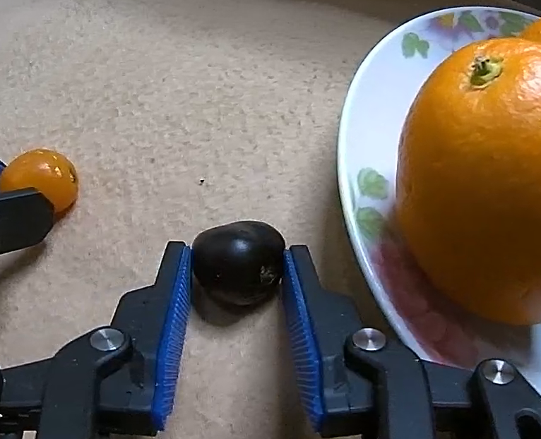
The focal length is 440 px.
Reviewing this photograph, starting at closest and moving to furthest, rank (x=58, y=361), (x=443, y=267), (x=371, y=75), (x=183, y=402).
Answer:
(x=58, y=361) < (x=443, y=267) < (x=183, y=402) < (x=371, y=75)

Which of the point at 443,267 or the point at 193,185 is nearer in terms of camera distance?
the point at 443,267

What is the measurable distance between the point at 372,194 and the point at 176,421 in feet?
0.273

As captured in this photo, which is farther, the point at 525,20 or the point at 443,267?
the point at 525,20

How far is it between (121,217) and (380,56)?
105 millimetres

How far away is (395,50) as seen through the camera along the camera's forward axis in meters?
0.144

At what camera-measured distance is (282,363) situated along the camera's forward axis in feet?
0.395

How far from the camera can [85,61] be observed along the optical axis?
0.173 m

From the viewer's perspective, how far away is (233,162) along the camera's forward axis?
0.151m

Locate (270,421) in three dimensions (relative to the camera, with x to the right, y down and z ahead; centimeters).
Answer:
(0.1, 5.7, 11.2)

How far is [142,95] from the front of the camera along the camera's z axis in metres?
0.164

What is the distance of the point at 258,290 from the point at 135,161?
67 millimetres

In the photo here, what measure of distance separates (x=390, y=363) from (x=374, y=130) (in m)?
0.076

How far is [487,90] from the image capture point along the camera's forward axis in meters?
0.075

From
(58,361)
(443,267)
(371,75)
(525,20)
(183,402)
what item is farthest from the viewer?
(525,20)

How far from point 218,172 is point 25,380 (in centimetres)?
9.7

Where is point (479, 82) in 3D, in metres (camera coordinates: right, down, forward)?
(0.043, -0.026, 0.077)

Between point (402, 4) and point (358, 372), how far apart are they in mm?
176

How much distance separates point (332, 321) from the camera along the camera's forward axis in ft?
0.305

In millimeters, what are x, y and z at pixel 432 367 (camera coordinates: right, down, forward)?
(34, 31, 82)

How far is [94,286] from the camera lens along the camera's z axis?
12.8 centimetres

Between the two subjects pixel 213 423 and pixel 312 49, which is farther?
pixel 312 49

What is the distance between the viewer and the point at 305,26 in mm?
185
